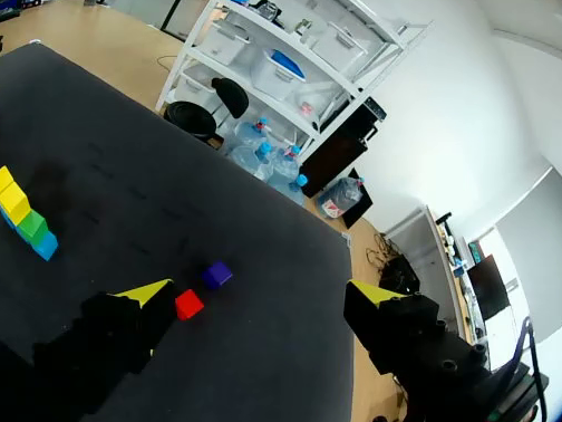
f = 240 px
The point at [310, 80] and the purple cube at [217, 274]: which one is nearer to the camera?
[A] the purple cube at [217, 274]
[B] the point at [310, 80]
[A]
Need depth of the point at [434, 285] from the camera.
[A] 4.7 m
[B] 2.4 m
[C] 9.2 m
[B]
Can you tell me whether the point at [250, 207] or the point at [454, 135] is closer to the camera?
[A] the point at [250, 207]
[B] the point at [454, 135]
[A]
What's the z-distance of the point at [155, 27] from the camera?
[A] 2.3 m
[B] 3.8 m
[A]
